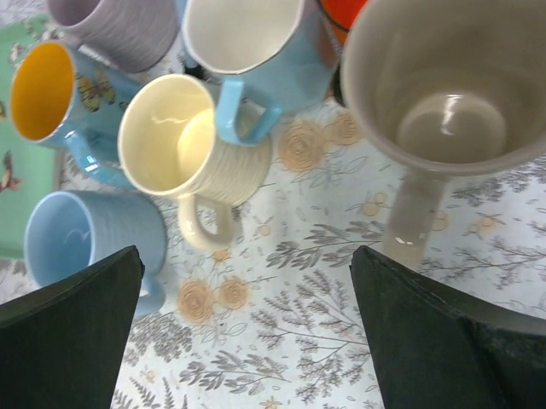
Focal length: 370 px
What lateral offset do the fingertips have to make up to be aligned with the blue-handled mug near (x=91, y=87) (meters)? left 0.120 m
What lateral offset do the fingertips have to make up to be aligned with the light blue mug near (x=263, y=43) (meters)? right 0.011 m
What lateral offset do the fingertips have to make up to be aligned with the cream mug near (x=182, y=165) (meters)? left 0.062 m
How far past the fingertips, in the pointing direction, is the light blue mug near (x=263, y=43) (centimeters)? 16.5 cm
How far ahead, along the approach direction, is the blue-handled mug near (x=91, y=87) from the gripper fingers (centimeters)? 17.2 cm
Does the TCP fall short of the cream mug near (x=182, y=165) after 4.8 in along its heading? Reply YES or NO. YES
